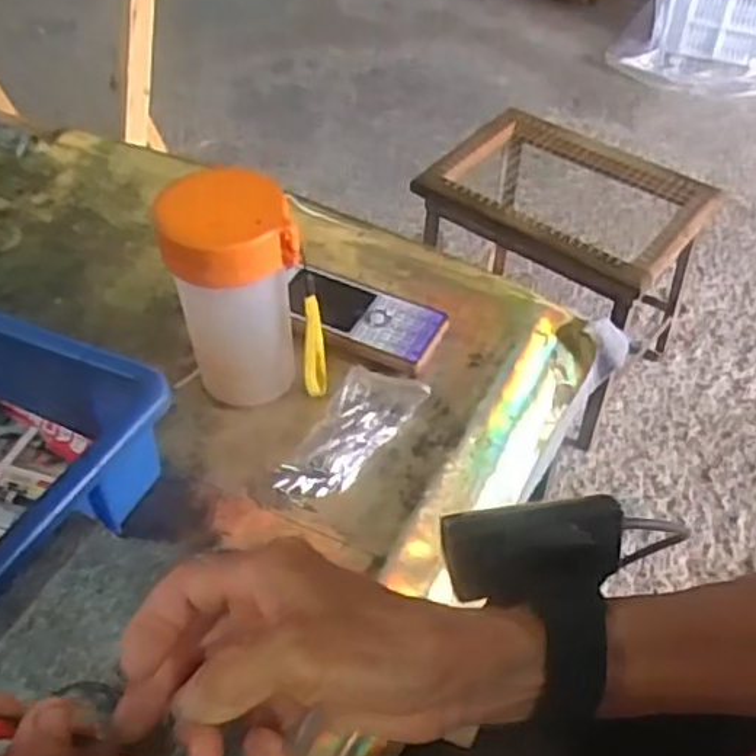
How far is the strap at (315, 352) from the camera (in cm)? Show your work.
Edges: (309, 294), (316, 398)
True size ≈ 6.3 cm
Size in pixels = √((316 − 309)² + (398 − 294)²) = 104 px
Focal length ≈ 820 px
Distance from the camera = focal length × true size / size in pixels = 820 × 6.3 / 104 = 49.7 cm
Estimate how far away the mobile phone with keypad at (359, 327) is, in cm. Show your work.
Edges: (289, 291), (439, 342)
True size ≈ 10.8 cm
Size in pixels = √((439 − 289)² + (342 − 291)²) = 158 px
Distance from the camera = focal length × true size / size in pixels = 820 × 10.8 / 158 = 56.1 cm
